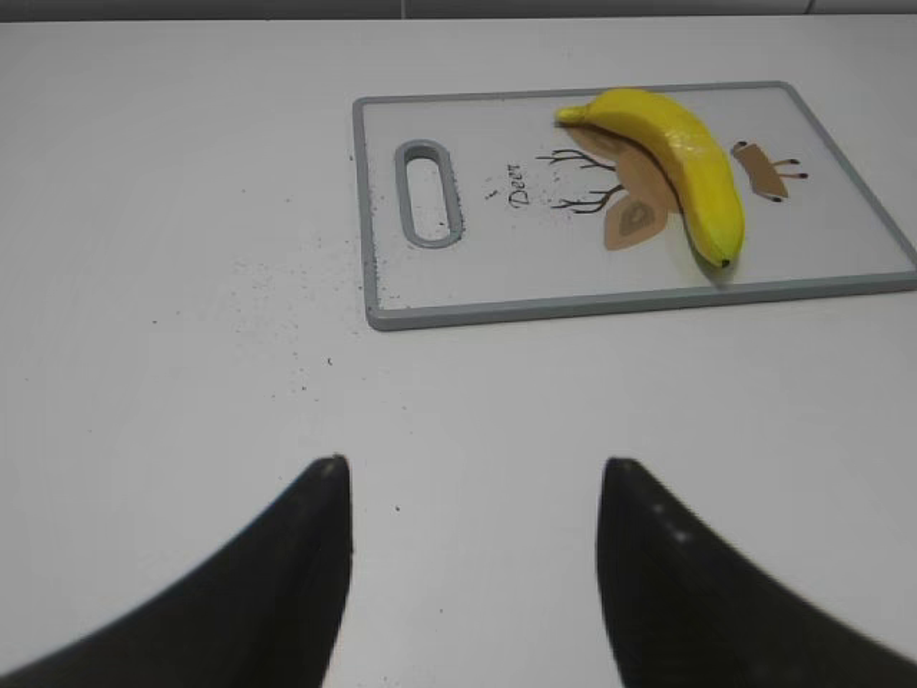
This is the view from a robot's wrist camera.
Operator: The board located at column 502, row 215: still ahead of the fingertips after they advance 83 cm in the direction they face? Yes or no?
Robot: No
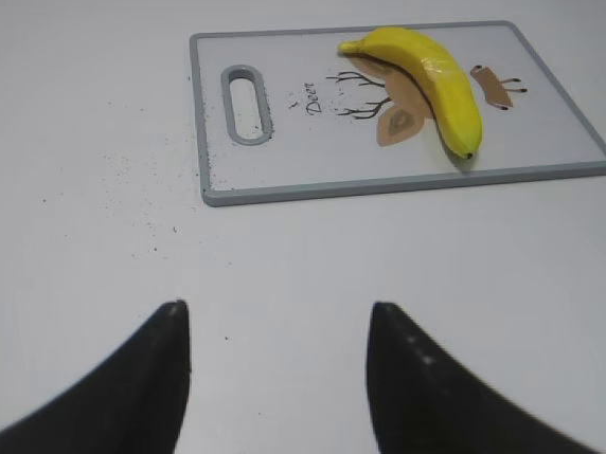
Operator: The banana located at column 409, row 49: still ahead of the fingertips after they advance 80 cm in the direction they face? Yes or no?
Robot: No
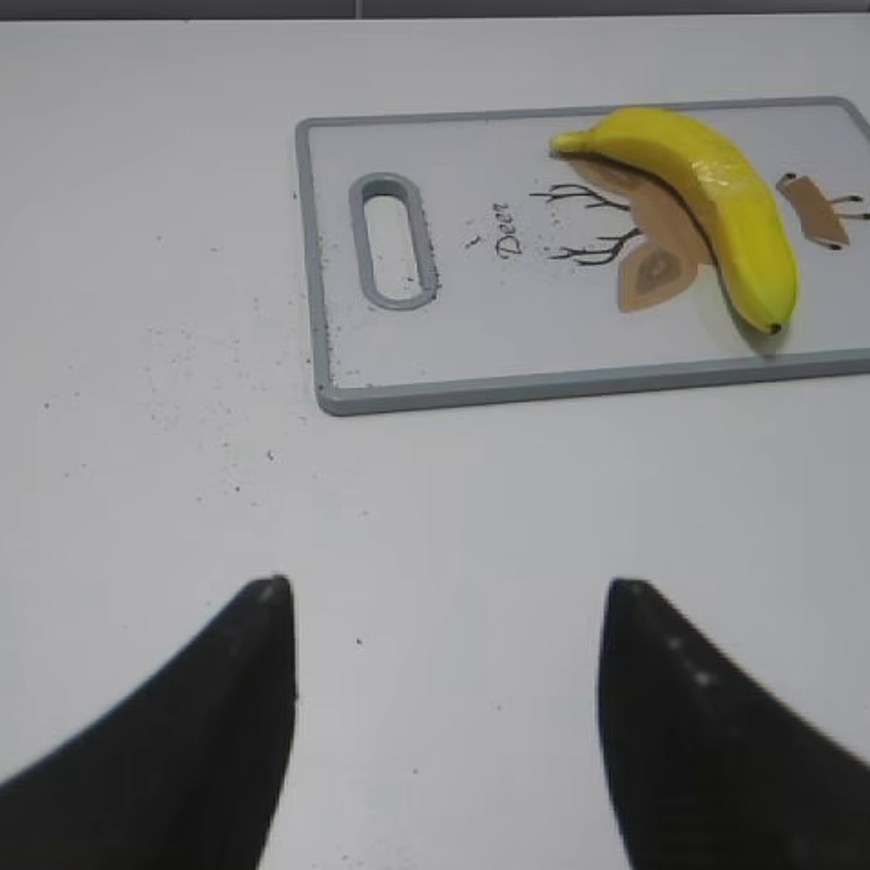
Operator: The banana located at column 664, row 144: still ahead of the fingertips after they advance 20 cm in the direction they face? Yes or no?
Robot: Yes
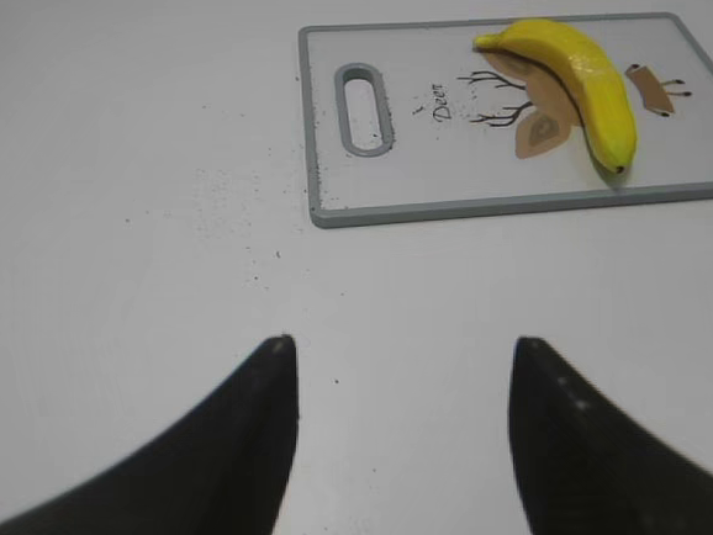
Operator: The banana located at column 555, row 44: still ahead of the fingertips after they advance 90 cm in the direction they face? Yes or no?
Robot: No
